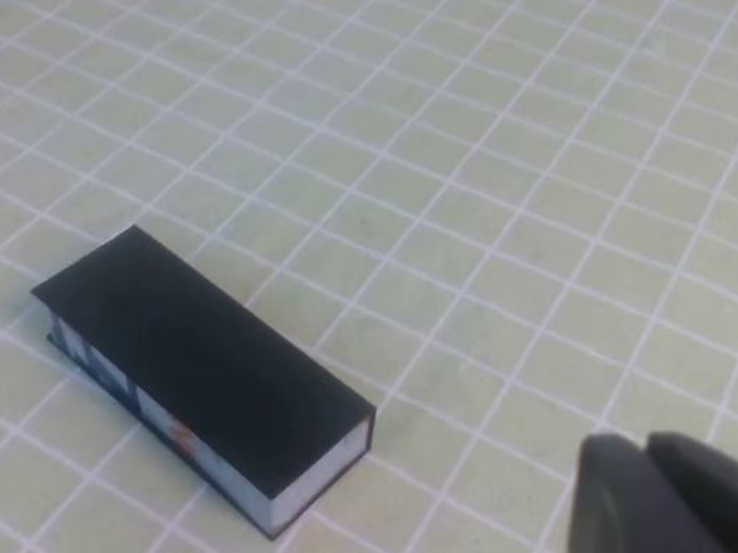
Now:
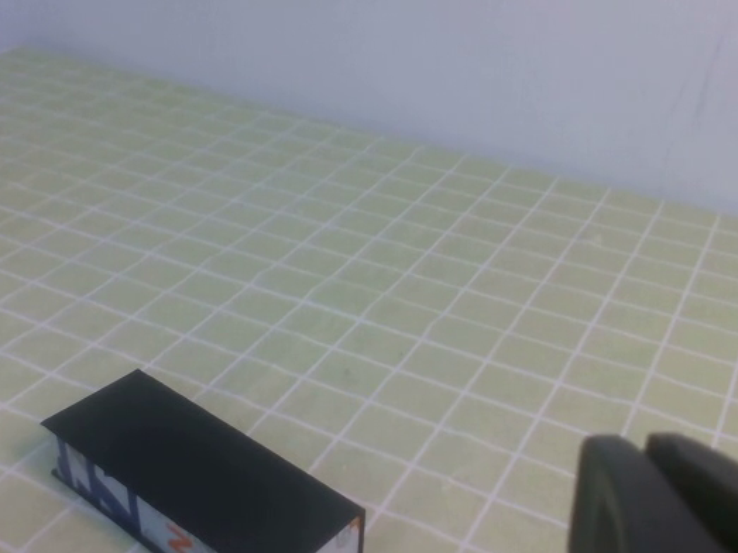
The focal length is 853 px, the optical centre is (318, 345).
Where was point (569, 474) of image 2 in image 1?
[596, 355]
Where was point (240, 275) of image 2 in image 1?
[249, 89]
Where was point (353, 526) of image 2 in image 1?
[363, 423]
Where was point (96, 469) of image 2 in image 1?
[93, 349]
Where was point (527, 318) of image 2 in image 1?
[569, 155]
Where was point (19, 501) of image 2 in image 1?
[14, 367]
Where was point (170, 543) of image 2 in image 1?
[171, 430]
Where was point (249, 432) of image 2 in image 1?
[256, 297]
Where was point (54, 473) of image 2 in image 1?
[49, 338]
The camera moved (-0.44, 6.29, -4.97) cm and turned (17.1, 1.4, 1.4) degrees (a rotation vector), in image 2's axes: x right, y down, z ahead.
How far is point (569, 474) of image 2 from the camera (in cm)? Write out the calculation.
Same point in image 1: (596, 355)
Lens distortion: small
Without the rotation = (596, 355) rotated by (-17.1, -1.4, -1.4) degrees = (589, 610)
Disparity in y = 610 - 474 = 136 px
Pixels from centre = 610 - 345 = 265 px
Depth = (focal length × move down - pixels from centre × move ahead) / disparity = (853 × 6.29 - 265 × (-4.97)) / 136 = (5365.37 - (-1317.05)) / 136 = 6682.42 / 136 = 49.1 cm
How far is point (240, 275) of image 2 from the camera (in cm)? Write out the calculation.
Same point in image 1: (249, 89)
Lens distortion: small
Without the rotation = (249, 89) rotated by (-17.1, -1.4, -1.4) degrees = (228, 353)
Disparity in y = 353 - 275 = 78 px
Pixels from centre = 353 - 345 = 8 px
Depth = (focal length × move down - pixels from centre × move ahead) / disparity = (853 × 6.29 - 8 × (-4.97)) / 78 = (5365.37 - (-39.76)) / 78 = 5405.13 / 78 = 69.3 cm
